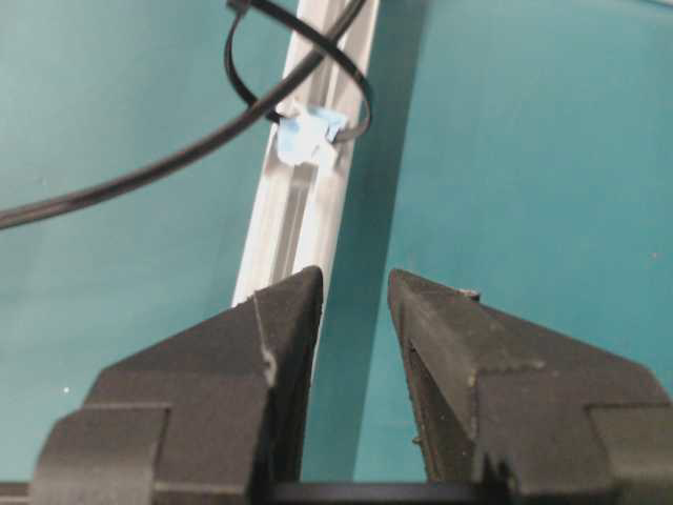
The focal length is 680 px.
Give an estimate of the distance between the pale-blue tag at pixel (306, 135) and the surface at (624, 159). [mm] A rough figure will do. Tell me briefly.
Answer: Just about 136 mm.
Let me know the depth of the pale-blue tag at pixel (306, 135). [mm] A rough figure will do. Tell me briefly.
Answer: About 226 mm from the camera.
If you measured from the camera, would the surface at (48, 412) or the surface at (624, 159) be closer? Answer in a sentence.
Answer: It's the surface at (48, 412).
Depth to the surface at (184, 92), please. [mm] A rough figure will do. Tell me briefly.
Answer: 261 mm from the camera.
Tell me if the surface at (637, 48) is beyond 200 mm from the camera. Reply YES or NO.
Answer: YES
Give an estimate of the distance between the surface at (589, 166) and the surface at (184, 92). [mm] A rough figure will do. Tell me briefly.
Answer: Best guess: 162 mm.
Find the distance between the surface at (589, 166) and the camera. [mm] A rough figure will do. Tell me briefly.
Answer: Approximately 274 mm.
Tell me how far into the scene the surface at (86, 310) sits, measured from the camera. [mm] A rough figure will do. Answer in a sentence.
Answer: It's 232 mm away.
